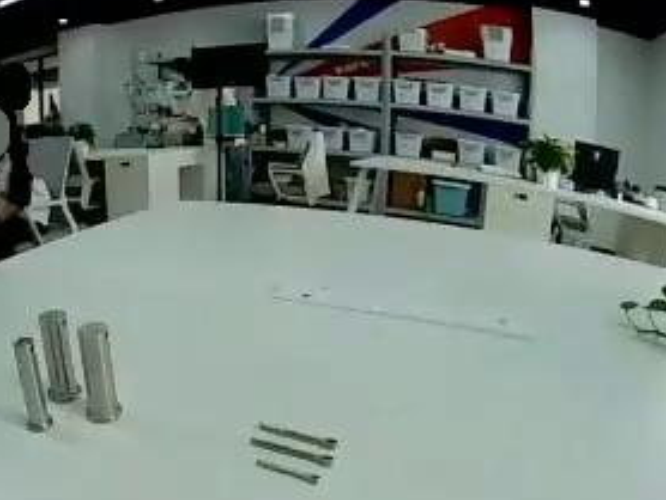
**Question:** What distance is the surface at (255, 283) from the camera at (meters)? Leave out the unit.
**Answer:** 0.507

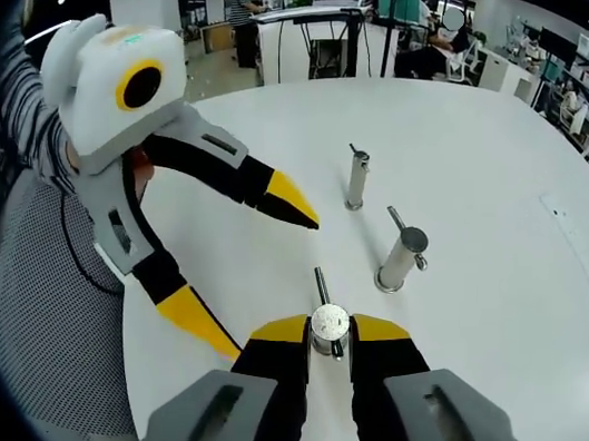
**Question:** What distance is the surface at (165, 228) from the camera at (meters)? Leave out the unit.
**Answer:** 0.232

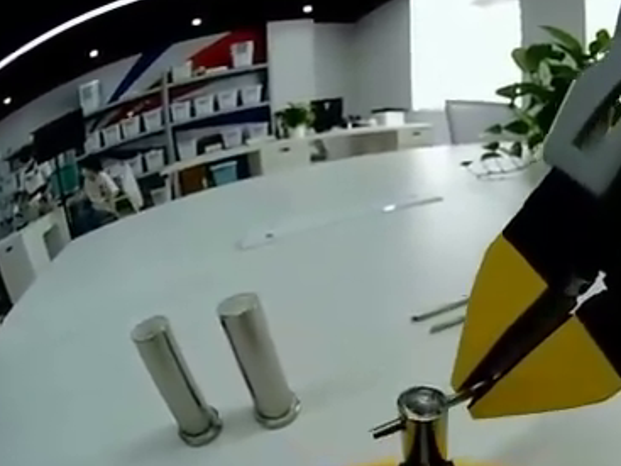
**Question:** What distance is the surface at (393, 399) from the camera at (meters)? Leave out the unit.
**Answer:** 0.160

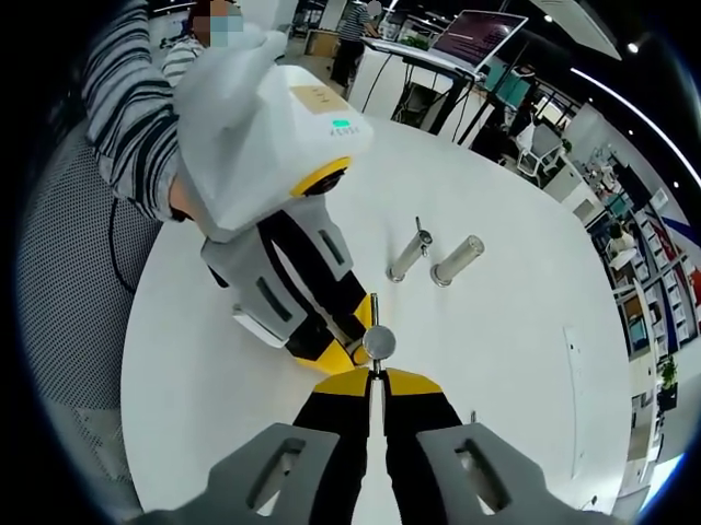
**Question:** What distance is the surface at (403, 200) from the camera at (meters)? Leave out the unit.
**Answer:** 0.287

